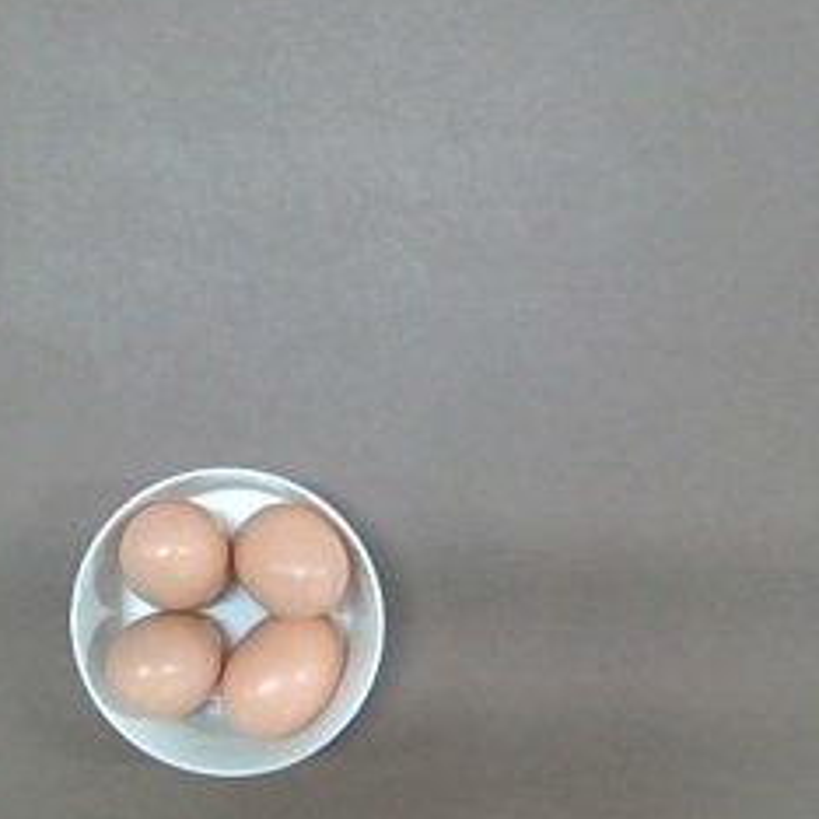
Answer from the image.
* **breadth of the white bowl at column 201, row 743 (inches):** 5
